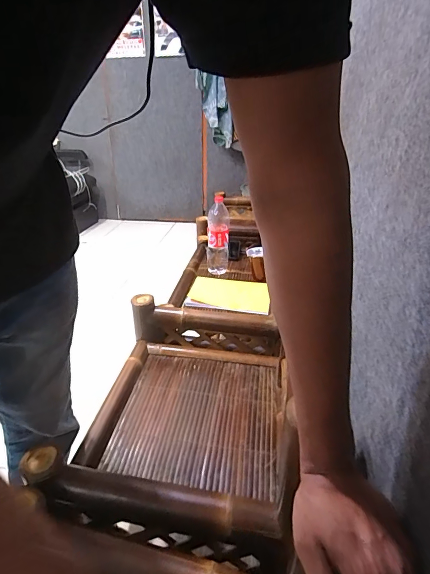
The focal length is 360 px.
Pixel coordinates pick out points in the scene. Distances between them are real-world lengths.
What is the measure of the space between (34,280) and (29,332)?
9.7 cm

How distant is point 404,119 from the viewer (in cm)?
41.2

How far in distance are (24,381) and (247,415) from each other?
20.46 inches

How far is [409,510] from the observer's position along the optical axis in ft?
1.119

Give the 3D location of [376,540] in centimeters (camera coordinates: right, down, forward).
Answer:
(12.7, 20.1, 30.6)

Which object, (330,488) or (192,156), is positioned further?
(192,156)

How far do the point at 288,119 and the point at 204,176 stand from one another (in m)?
2.600

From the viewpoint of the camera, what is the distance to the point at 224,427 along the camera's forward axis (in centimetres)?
87.1

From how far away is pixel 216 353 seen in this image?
3.588ft

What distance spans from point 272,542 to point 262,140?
22.82 inches

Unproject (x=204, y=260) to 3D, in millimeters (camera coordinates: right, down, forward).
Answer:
(-48, -120, 1539)

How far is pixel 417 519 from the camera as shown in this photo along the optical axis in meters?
0.328

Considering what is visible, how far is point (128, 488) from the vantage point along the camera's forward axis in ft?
2.017

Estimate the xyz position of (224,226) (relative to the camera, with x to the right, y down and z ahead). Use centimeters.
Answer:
(3.2, -24.4, 140.8)

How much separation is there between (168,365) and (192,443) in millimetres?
268

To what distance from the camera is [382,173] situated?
1.574 ft

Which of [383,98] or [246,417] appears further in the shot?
[246,417]

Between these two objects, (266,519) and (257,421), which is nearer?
(266,519)

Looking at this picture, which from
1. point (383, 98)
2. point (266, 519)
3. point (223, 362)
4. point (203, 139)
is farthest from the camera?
point (203, 139)

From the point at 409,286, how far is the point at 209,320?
750 millimetres

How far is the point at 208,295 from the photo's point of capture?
137.7cm

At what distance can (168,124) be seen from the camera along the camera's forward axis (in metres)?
2.621

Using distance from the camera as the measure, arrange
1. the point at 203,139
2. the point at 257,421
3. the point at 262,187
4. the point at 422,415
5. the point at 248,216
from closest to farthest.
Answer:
1. the point at 262,187
2. the point at 422,415
3. the point at 257,421
4. the point at 248,216
5. the point at 203,139
